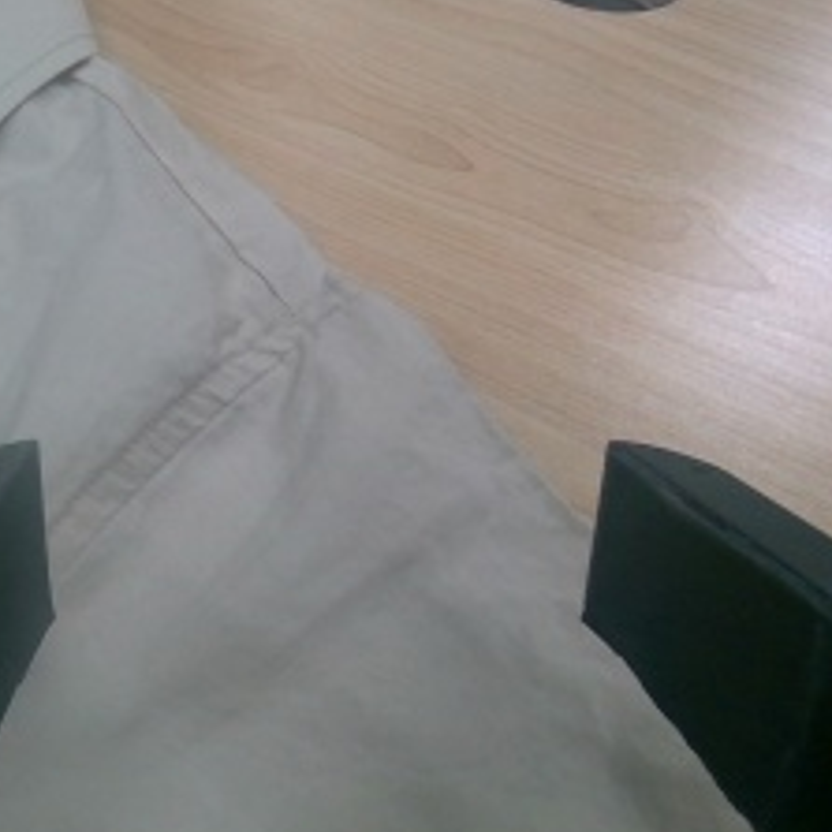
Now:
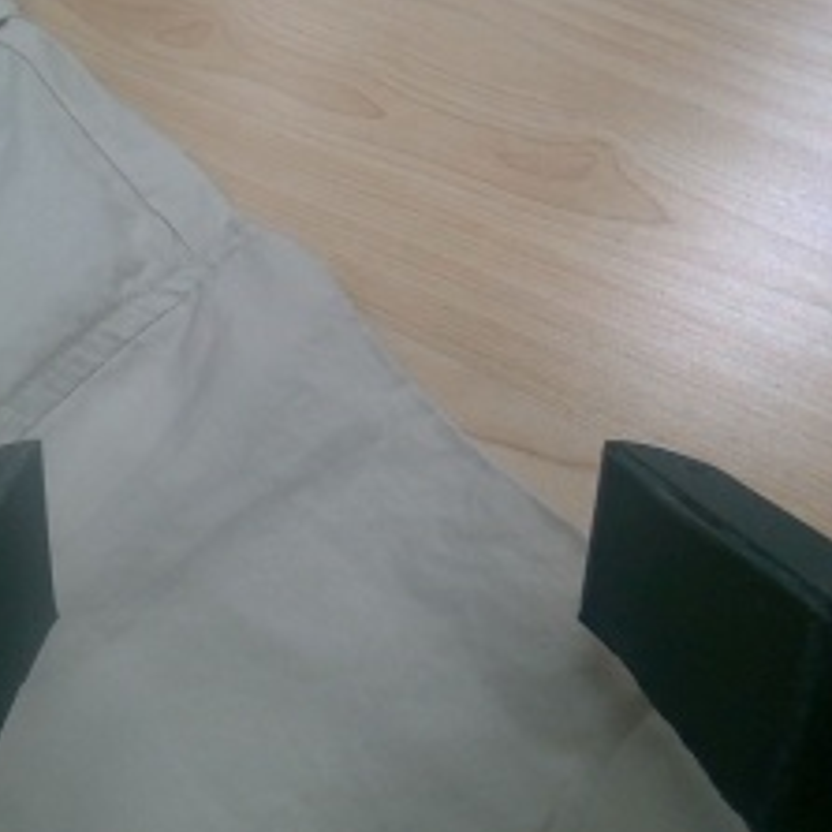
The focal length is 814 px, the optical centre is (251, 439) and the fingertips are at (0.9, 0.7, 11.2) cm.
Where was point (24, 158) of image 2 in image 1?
[116, 206]
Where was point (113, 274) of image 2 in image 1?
[213, 332]
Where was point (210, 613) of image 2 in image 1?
[326, 697]
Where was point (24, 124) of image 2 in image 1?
[114, 171]
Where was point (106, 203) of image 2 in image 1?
[202, 256]
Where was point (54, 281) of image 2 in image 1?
[155, 340]
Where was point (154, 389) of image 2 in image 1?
[258, 456]
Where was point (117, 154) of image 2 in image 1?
[209, 204]
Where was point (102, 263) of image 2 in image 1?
[202, 320]
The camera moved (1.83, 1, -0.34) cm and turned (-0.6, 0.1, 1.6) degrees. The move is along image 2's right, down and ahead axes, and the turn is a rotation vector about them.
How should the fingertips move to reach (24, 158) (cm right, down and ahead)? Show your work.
Same point in image 1: (116, 206)
Lens distortion: small
With the camera's turn undone = (116, 206) rotated by (0.6, -0.1, -1.6) degrees = (108, 201)
Parallax in x = 108 - 24 = 84 px
Pixels from centre = 108 - 251 = -143 px
Depth = (focal length * move right - pixels from centre * move ahead) / parallax = (814 * 1.83 - (-143) * (-0.34)) / 84 = (1489.62 - 48.62) / 84 = 1441 / 84 = 17.2 cm
Right of the camera = (x - centre x) * depth / focal length = (24 - 251) * 17.2 / 814 = -4.8 cm
Down from the camera = (y - centre y) * depth / focal length = (158 - 439) * 17.2 / 814 = -5.9 cm
From the fingertips = (right, down, depth) - fingertips = (-4.8, -5.9, 17.2) - (0.9, 0.7, 11.2) = (-5.7, -6.6, 6.0) cm
Is that point where the fingertips would close? no
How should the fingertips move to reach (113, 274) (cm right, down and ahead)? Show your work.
Same point in image 1: (213, 332)
Lens distortion: small
With the camera's turn undone = (213, 332) rotated by (0.6, -0.1, -1.6) degrees = (208, 324)
Parallax in x = 208 - 113 = 95 px
Pixels from centre = 208 - 251 = -43 px
Depth = (focal length * move right - pixels from centre * move ahead) / parallax = (814 * 1.83 - (-43) * (-0.34)) / 95 = (1489.62 - 14.62) / 95 = 1475 / 95 = 15.5 cm
Right of the camera = (x - centre x) * depth / focal length = (113 - 251) * 15.5 / 814 = -2.6 cm
Down from the camera = (y - centre y) * depth / focal length = (274 - 439) * 15.5 / 814 = -3.1 cm
From the fingertips = (right, down, depth) - fingertips = (-2.6, -3.1, 15.5) - (0.9, 0.7, 11.2) = (-3.5, -3.8, 4.3) cm
Is that point where the fingertips would close? no
